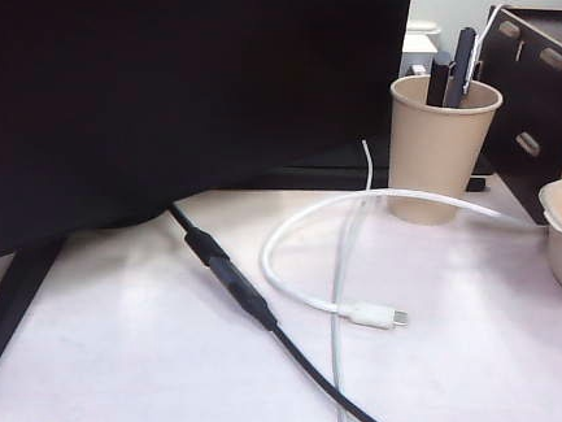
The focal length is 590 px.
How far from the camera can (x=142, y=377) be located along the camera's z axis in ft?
0.975

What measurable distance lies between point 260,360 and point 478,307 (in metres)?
0.143

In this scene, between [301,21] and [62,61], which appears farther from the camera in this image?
[301,21]

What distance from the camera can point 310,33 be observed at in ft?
1.210

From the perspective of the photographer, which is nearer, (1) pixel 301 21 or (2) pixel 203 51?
(2) pixel 203 51

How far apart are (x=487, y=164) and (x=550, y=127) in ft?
0.329

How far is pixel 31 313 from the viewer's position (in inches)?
13.26

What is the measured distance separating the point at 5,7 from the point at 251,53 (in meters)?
0.136

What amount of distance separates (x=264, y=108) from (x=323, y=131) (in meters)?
0.062

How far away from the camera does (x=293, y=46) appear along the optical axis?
0.365 meters

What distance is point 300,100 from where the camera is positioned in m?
0.390

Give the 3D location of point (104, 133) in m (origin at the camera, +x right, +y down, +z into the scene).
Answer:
(-0.092, -0.041, 0.310)

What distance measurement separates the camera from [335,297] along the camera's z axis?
0.362 m

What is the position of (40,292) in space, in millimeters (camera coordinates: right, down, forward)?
(-146, 50, 354)

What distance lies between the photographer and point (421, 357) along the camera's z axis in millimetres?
319

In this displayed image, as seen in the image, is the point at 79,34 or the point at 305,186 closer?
the point at 79,34

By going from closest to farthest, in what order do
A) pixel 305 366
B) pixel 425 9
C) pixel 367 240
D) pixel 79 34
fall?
pixel 79 34 → pixel 305 366 → pixel 367 240 → pixel 425 9

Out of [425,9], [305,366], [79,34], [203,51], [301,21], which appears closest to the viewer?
[79,34]

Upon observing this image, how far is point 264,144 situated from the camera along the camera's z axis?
38.8 centimetres

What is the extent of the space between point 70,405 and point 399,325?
0.184 m

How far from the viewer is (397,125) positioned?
42.2cm

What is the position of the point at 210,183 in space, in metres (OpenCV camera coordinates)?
(-0.045, -0.017, 0.376)

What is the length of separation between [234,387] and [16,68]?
18.2 centimetres
